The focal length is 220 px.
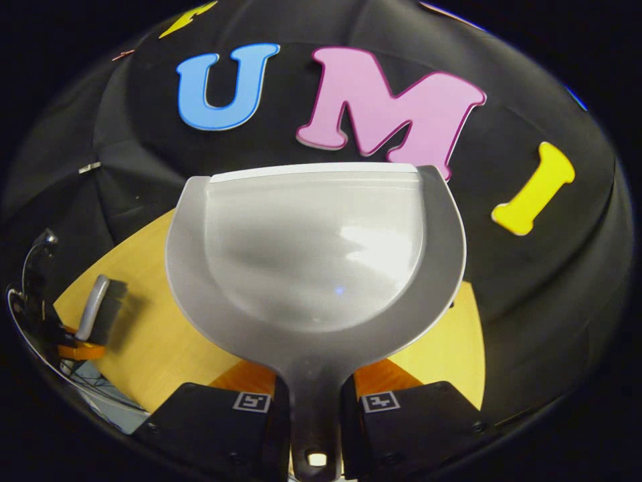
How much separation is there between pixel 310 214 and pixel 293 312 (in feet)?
0.25

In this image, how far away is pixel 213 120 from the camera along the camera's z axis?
0.42 m

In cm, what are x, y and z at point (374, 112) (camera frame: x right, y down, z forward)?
(10.5, -28.2, 33.6)

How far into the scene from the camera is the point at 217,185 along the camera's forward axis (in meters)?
0.15

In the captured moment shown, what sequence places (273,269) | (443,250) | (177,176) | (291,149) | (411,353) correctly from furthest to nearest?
(177,176) > (291,149) > (411,353) > (273,269) > (443,250)

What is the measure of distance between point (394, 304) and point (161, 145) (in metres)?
0.80

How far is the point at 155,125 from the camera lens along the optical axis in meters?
0.43

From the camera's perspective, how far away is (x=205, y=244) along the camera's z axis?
0.15 m

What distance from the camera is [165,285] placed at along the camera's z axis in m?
0.39

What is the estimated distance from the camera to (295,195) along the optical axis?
0.15m

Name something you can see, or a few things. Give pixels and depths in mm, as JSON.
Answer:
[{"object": "dustpan", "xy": [314, 254], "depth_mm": 145}]

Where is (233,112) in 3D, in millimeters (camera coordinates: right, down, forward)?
(-208, -355, 400)

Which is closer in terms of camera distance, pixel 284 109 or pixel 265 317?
pixel 265 317

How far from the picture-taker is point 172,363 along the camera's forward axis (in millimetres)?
251

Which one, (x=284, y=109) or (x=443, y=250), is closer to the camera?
(x=443, y=250)

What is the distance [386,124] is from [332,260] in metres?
0.36

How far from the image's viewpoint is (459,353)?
362mm

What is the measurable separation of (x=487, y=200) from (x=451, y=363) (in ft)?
1.40
